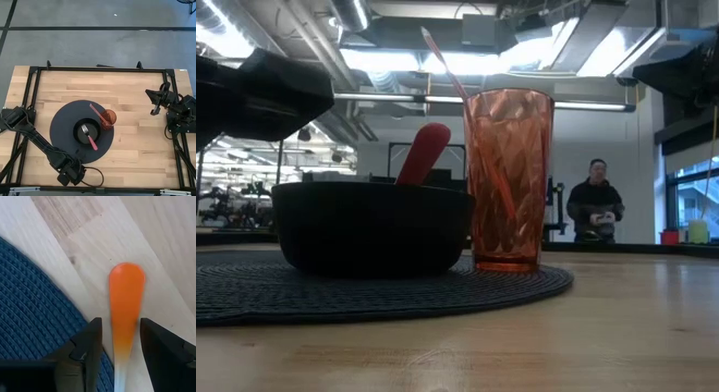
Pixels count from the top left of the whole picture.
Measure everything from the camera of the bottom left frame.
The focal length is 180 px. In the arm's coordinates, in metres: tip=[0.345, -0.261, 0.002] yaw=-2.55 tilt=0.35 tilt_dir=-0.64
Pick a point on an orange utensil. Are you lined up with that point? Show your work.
Orange utensil: pixel (126, 294)
Where the gripper would land: (117, 323)
Gap right in the image ≈ 0.005 m
Gap up in the image ≈ 0.021 m
Image right, in the arm's axes = (cos(yaw), sin(yaw)) = (cos(-2.55), sin(-2.55)) = (-0.830, -0.558)
Image up, in the arm's axes = (-sin(yaw), cos(yaw)) = (0.558, -0.830)
Move = gap right · image right + gap up · image up = 0.005 · (-0.830, -0.558) + 0.021 · (0.558, -0.830) = (0.008, -0.020) m
Target = tip + move = (0.345, -0.261) + (0.008, -0.020) = (0.353, -0.281) m
Distance to move = √(0.008² + (-0.020)²) = 0.022 m
Lined up (within 0.02 m)? 0.022 ≥ 0.02, so no
